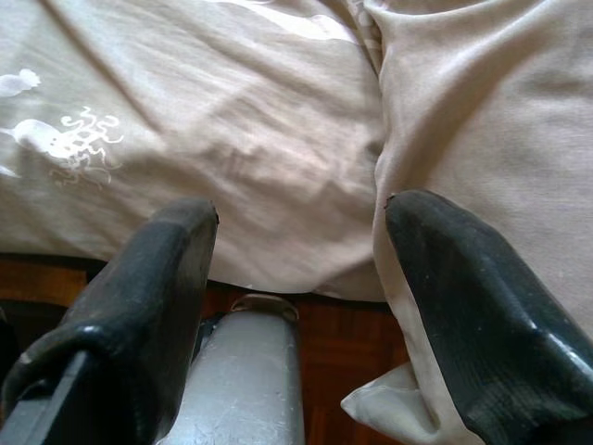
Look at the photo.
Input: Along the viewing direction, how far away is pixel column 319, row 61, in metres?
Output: 0.244
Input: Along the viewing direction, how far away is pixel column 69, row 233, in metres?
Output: 0.276
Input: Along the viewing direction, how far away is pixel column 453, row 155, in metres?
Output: 0.157
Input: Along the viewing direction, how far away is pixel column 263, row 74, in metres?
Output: 0.247
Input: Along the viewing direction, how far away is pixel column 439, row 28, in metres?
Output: 0.156
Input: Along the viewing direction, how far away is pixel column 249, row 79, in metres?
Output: 0.247
